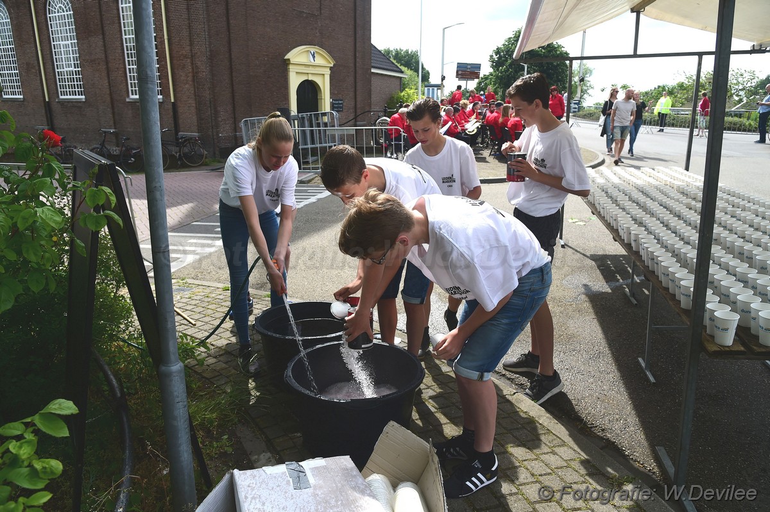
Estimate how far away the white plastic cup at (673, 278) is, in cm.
335.4
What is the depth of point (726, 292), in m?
3.16
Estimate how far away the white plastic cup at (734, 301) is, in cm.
301.4
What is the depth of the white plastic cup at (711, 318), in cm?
273.0
